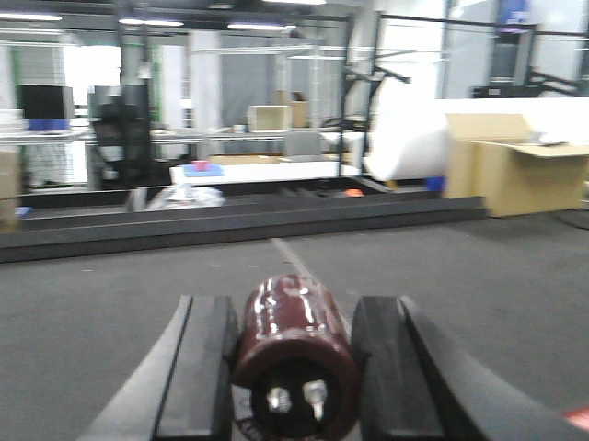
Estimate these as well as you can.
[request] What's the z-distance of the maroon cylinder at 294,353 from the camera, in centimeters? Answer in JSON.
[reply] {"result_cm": 9}
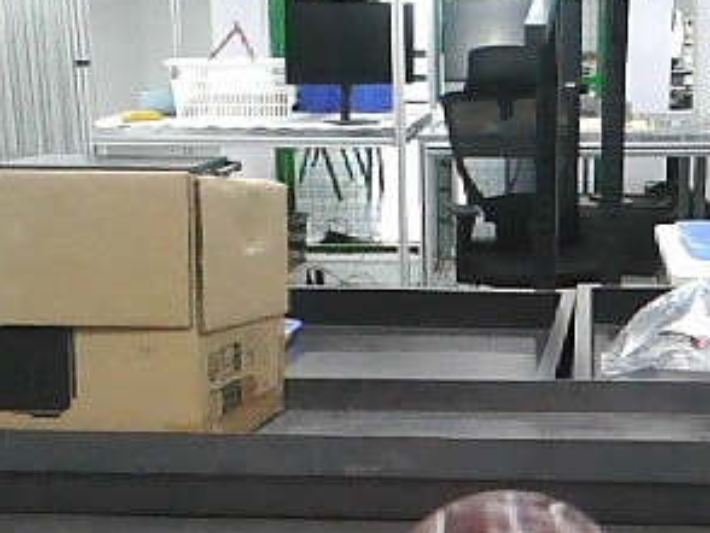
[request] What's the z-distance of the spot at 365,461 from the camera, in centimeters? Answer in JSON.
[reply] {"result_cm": 98}
